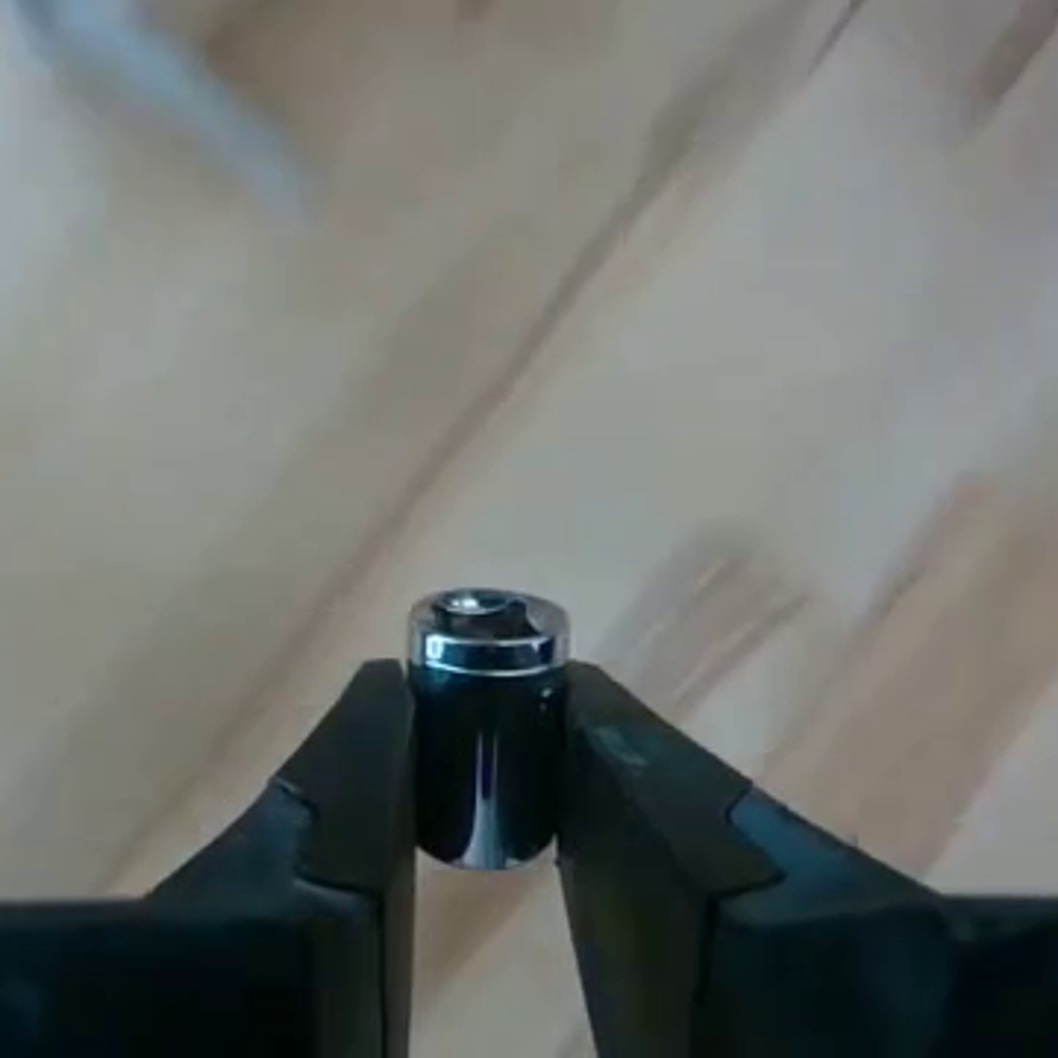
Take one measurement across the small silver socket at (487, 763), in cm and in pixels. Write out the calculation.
Physical span: about 2.8 cm
Edge pixels: (487, 589), (487, 868)
Span in pixels = 868 - 589 = 279 px
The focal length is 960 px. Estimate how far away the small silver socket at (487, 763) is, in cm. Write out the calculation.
Distance from the camera = focal length * physical span / span in pixels = 960 * 2.8 / 279 = 9.6 cm
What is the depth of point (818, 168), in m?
0.237
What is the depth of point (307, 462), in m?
0.226
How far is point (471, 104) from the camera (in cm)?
24.1
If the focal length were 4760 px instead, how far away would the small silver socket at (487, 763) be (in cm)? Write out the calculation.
Distance from the camera = focal length * physical span / span in pixels = 4760 * 2.8 / 279 = 47.8 cm
